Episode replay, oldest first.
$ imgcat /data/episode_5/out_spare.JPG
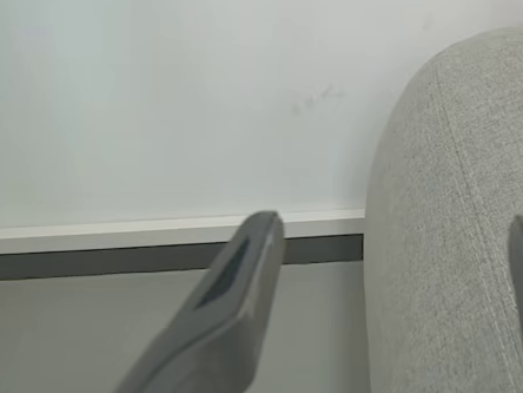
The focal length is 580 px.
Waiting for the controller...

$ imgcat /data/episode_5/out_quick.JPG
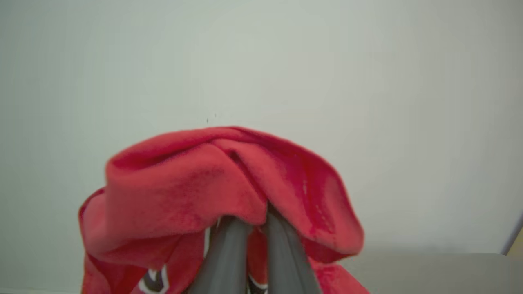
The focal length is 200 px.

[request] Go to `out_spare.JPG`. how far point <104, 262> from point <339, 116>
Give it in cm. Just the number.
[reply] 31.4
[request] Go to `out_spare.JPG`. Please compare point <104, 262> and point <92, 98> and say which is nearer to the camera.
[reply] point <92, 98>
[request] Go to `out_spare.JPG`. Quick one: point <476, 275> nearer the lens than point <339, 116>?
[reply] yes
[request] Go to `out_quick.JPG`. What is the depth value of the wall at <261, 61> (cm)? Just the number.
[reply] 44.7
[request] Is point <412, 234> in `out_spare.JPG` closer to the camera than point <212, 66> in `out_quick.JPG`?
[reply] yes
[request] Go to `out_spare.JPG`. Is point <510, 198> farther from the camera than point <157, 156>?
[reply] no
